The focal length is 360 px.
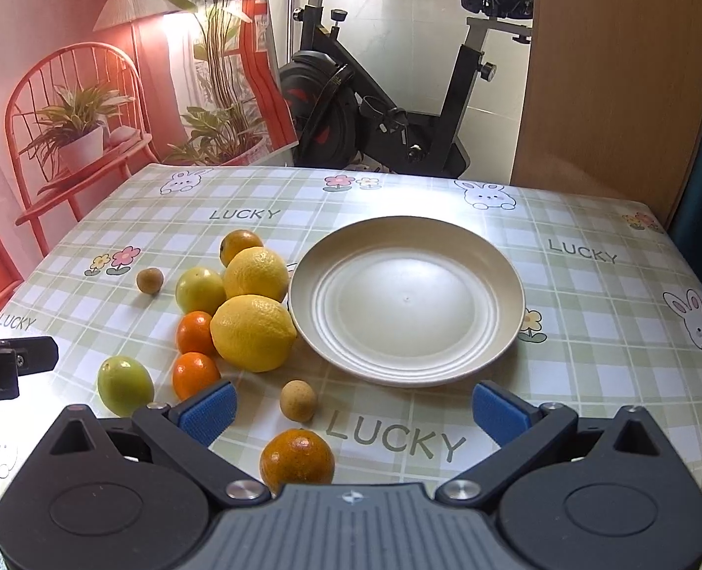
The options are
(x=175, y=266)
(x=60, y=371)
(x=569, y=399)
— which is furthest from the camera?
(x=175, y=266)

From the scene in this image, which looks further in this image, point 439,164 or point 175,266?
point 439,164

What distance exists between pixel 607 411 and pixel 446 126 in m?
0.97

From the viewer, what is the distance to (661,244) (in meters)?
0.37

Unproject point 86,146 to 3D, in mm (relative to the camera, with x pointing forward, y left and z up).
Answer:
(722, 684, 363)

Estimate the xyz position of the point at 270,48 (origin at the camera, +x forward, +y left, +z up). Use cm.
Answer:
(109.5, 28.6, 84.5)

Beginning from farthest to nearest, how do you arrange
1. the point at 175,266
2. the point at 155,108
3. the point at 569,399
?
the point at 155,108 → the point at 175,266 → the point at 569,399

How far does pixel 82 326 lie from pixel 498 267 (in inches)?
16.81

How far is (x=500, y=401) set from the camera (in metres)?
0.10

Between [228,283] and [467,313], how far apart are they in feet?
0.67

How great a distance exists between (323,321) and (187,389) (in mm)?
122

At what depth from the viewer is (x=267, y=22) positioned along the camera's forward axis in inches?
40.06

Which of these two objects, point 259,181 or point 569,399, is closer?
point 569,399

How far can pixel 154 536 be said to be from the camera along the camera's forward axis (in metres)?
0.04

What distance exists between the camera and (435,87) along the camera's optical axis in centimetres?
125.7

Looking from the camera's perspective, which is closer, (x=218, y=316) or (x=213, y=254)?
(x=218, y=316)

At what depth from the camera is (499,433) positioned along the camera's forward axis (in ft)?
0.34

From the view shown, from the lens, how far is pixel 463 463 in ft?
0.69

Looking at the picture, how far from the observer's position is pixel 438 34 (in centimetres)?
111.3

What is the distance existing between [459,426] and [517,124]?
3.932ft

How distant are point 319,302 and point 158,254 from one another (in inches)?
8.75

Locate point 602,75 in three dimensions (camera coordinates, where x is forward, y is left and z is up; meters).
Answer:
(0.396, -0.385, 0.324)

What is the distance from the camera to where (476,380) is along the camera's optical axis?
0.845 ft
